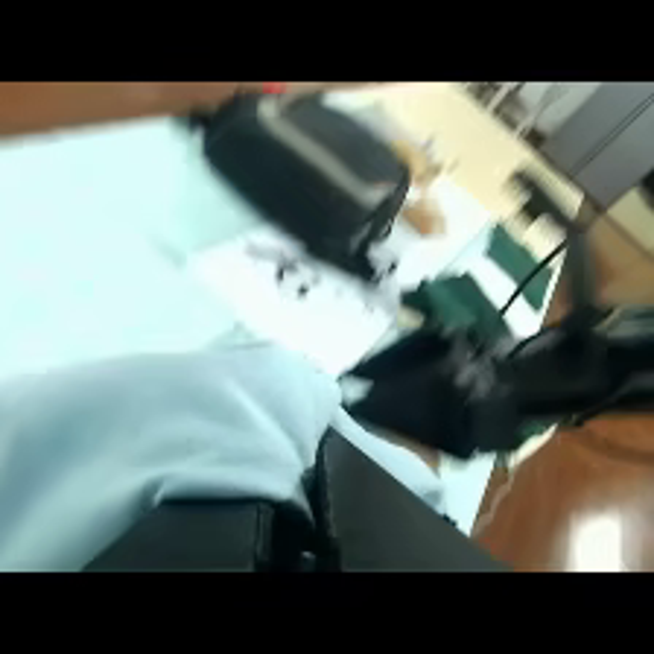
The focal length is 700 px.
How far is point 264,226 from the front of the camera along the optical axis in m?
1.09

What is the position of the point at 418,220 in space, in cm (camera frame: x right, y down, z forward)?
(24.0, -24.8, 147.7)

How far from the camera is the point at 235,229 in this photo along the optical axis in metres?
1.03

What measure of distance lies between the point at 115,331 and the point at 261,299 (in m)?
0.25

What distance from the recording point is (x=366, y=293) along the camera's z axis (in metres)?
1.15

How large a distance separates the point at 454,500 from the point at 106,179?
2.027 ft

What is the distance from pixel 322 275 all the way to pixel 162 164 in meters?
0.29

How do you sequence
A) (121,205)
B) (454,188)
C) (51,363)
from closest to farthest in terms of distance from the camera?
(51,363), (121,205), (454,188)

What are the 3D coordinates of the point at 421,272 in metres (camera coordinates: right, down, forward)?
(0.221, -0.123, 1.322)

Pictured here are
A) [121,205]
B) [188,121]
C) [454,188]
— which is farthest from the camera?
[454,188]

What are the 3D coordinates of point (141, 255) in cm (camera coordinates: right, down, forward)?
(-20.2, -10.3, 86.8)

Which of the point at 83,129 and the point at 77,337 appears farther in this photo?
the point at 83,129

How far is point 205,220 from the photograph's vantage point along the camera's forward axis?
39.41 inches

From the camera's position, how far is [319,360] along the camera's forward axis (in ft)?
3.12

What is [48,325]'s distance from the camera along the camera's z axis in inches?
28.23

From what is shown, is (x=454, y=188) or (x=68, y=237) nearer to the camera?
(x=68, y=237)

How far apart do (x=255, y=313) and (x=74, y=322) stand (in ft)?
0.85

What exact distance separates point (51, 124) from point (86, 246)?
8.74 inches

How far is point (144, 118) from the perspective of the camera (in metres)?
1.08

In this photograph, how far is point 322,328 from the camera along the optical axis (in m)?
1.00

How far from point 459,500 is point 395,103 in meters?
1.33

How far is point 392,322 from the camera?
1135mm

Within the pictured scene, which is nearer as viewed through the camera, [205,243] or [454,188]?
[205,243]
